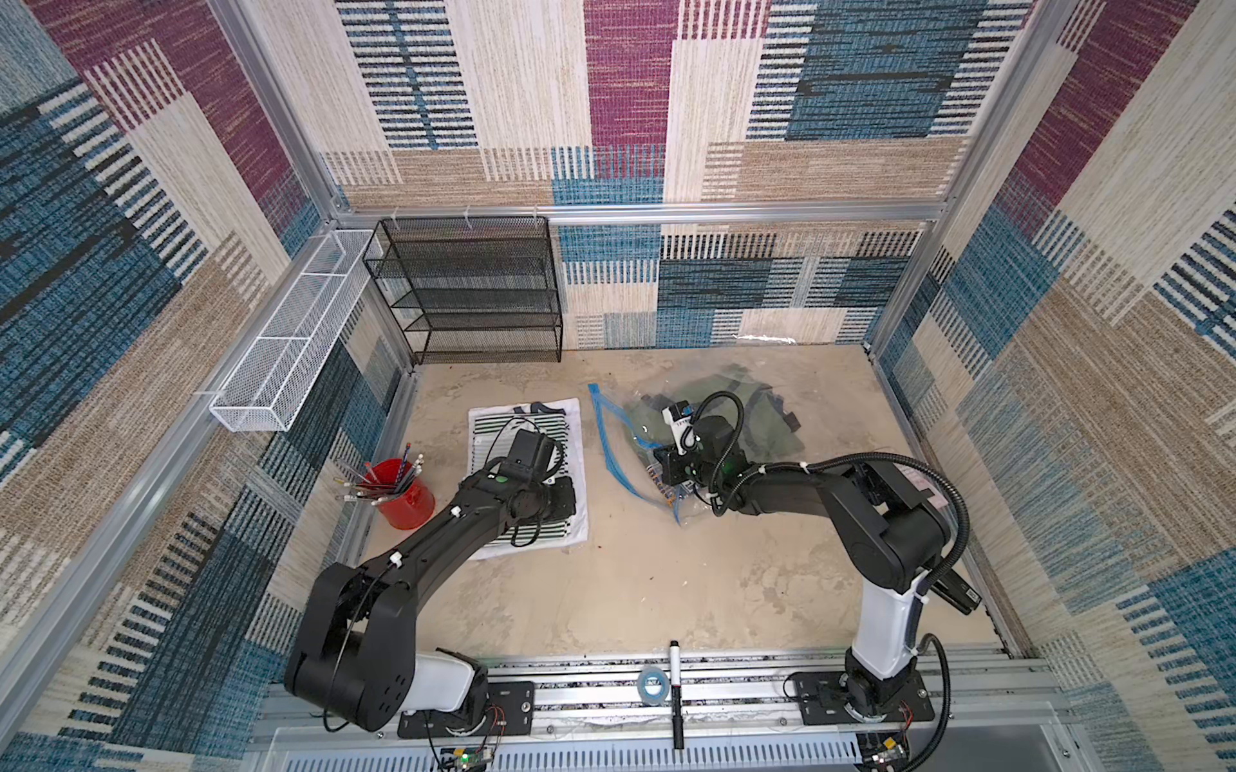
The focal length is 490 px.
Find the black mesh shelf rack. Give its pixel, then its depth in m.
(457, 289), 1.122 m
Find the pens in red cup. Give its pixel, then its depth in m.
(374, 490), 0.885 m
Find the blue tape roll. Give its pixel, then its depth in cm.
(650, 700), 75.6 cm
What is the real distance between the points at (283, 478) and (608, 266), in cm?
73.5
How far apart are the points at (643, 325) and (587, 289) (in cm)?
17.2
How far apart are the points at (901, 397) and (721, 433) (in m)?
0.65
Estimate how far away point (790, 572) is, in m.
0.88
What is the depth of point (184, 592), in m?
0.63
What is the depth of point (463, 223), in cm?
94.1
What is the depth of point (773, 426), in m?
1.07
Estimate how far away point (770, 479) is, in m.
0.68
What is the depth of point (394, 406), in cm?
120.1
